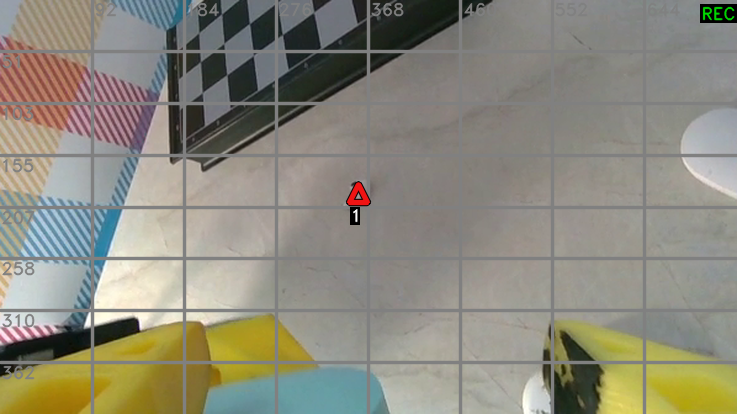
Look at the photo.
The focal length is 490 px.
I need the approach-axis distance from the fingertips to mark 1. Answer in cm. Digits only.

27.8

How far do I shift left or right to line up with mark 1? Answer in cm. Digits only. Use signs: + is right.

-1.1

